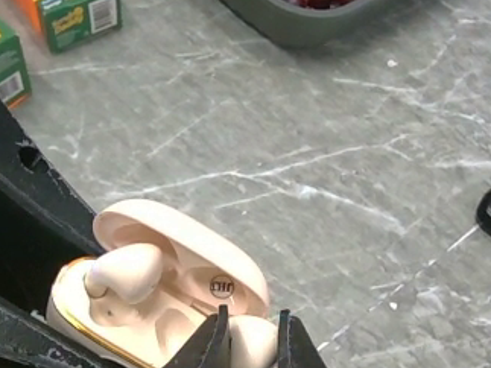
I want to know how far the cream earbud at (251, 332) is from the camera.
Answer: approx. 15.1 cm
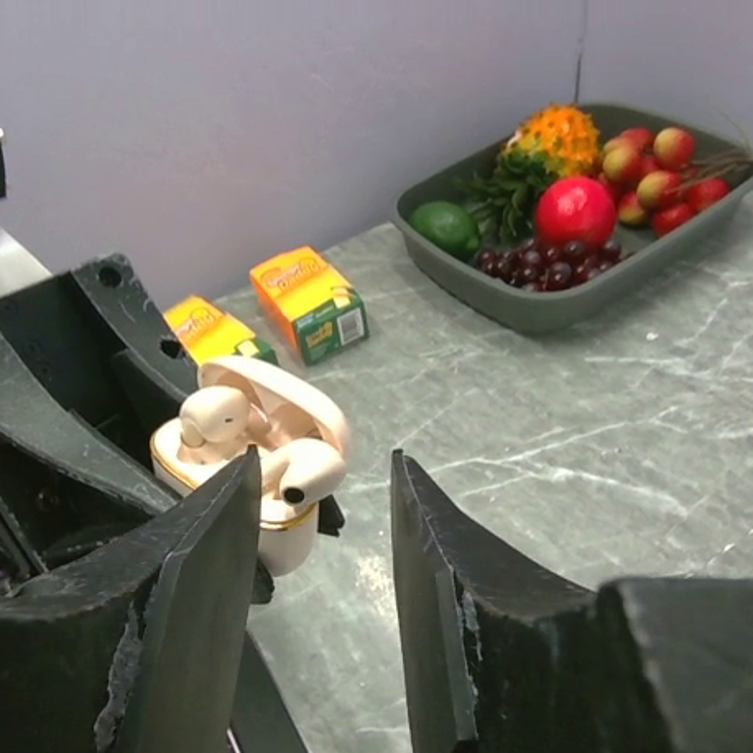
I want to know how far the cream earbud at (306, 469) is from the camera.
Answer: approx. 15.9 cm
